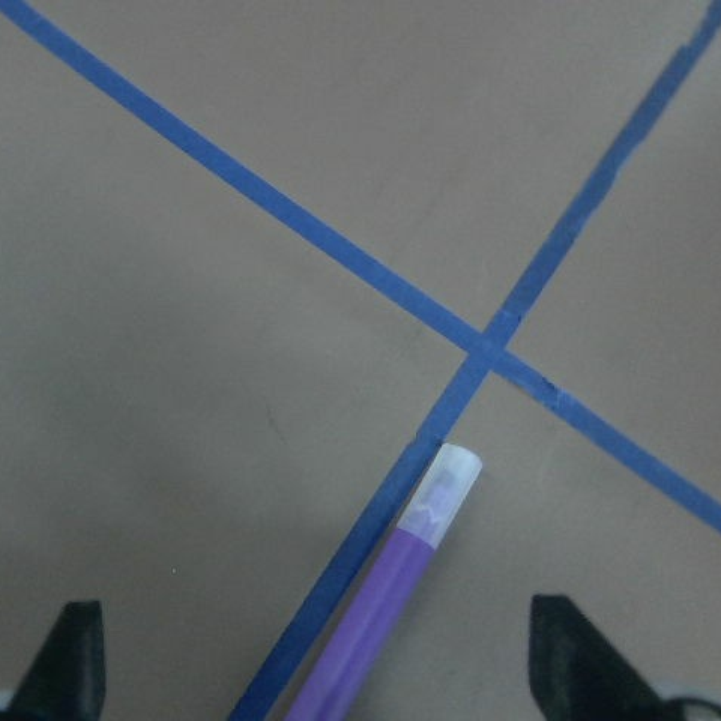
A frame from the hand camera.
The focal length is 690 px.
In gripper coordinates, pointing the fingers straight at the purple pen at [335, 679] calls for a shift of 1.1cm right and 4.3cm down.
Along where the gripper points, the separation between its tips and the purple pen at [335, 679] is 4.5cm.
